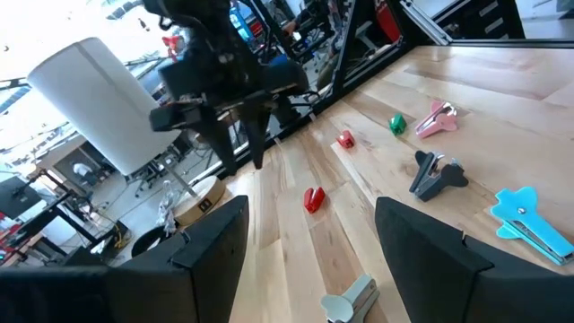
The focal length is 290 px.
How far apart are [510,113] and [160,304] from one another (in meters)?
0.42

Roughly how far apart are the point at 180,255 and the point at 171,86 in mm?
249

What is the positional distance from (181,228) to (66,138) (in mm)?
4563

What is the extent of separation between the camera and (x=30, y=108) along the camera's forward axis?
3.92 m

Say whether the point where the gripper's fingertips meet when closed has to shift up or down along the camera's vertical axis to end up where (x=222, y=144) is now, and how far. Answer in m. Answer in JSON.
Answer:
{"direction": "up", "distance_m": 0.044}

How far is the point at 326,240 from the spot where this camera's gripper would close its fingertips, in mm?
261

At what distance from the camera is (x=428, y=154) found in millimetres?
328

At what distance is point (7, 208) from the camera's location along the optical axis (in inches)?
129.15

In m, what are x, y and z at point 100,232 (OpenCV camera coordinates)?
(-2.495, 0.905, 3.813)

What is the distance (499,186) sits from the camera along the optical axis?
0.903 ft

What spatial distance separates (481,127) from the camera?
35.2 centimetres

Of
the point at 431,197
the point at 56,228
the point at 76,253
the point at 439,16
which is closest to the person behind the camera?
the point at 431,197

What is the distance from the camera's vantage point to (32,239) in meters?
3.23

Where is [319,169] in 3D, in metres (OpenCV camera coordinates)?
(0.054, 0.008, 0.513)

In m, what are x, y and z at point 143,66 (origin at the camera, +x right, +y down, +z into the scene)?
(-2.140, -1.439, 4.249)

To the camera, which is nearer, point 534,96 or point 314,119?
point 534,96

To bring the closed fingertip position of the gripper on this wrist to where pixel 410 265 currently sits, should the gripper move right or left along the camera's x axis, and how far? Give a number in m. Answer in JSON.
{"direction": "right", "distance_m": 0.025}

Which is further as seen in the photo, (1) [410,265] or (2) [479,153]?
(2) [479,153]

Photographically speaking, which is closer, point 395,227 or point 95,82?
point 395,227

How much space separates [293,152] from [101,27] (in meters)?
4.61

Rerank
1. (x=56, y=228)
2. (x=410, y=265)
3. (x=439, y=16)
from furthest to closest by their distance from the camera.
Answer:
(x=56, y=228)
(x=439, y=16)
(x=410, y=265)

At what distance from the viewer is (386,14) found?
2.571 ft

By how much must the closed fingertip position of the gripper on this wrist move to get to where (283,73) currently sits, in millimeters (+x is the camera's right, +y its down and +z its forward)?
(-15, -112, 184)

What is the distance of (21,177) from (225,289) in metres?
4.73

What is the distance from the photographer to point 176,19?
26.9 centimetres

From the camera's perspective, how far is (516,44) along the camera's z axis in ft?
1.49
